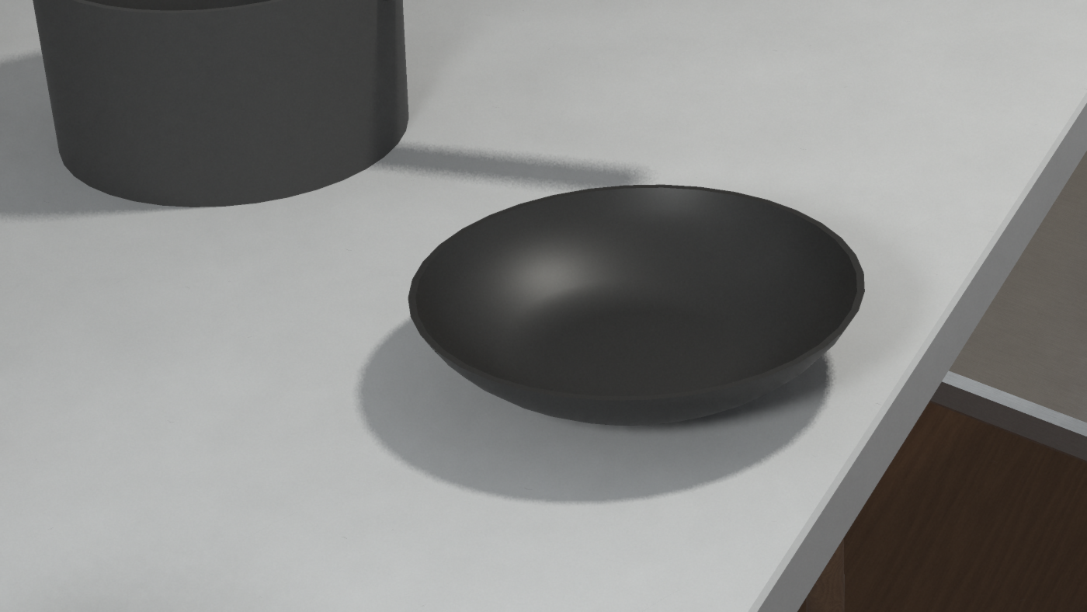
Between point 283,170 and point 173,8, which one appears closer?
point 283,170

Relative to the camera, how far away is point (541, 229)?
1256 millimetres

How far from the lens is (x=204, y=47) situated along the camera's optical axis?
1312 millimetres

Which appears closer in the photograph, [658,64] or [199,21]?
[199,21]

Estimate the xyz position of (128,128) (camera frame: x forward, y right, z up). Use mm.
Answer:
(1341, -184, 79)

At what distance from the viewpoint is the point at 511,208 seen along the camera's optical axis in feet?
4.111

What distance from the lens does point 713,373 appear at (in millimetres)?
1188

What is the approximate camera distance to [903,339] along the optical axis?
1.212m

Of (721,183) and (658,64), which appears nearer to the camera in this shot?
(721,183)

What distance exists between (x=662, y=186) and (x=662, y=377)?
11.0 cm

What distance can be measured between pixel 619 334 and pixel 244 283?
0.565ft

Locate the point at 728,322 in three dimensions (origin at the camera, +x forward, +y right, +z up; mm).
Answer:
(1224, 75, -7)

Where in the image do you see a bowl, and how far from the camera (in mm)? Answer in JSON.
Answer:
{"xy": [637, 301], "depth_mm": 1243}

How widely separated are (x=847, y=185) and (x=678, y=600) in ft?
1.092

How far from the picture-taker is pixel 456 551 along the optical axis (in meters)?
1.092

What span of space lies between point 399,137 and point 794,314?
268 millimetres

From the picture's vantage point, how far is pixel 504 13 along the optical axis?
5.018 ft

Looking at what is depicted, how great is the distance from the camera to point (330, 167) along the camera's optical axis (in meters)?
1.361
